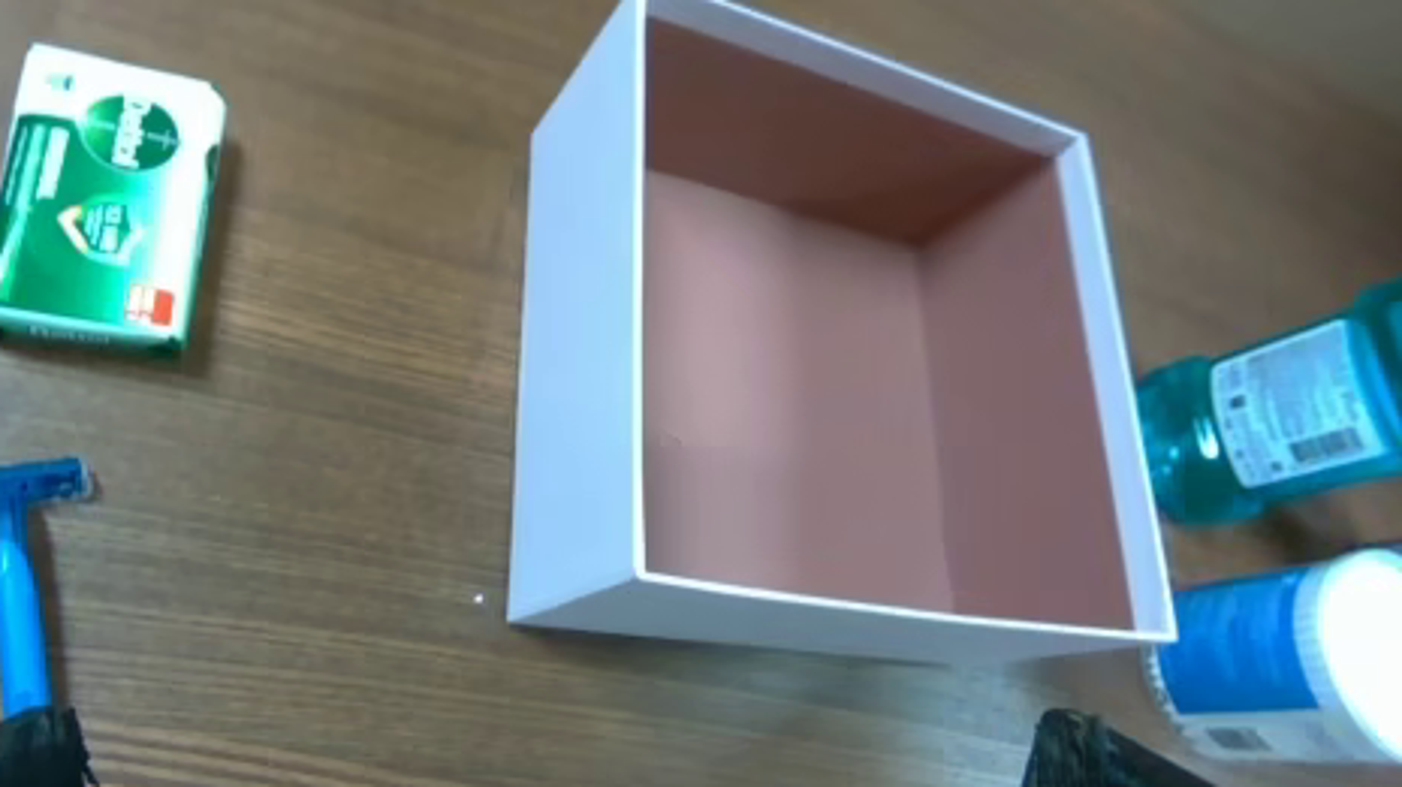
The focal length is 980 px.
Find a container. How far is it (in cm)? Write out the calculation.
Pixel: (1319, 667)
Edges: (1316, 565), (1316, 761)
Size in the image = 761 - 565 = 196 px
Physical size: about 7.4 cm
Depth = focal length * physical size / size in the image = 980 * 7.4 / 196 = 37.0 cm
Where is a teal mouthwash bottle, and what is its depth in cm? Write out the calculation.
Pixel: (1373, 396)
Edges: (1320, 320), (1354, 480)
Size in the image = sqrt((1354 - 1320)^2 + (480 - 320)^2) = 164 px
Physical size: about 6.6 cm
Depth = focal length * physical size / size in the image = 980 * 6.6 / 164 = 39.4 cm
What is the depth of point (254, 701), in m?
0.278
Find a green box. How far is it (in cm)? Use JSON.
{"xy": [97, 215], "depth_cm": 27.7}
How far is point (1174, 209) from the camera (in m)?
0.542
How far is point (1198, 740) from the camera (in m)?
0.407
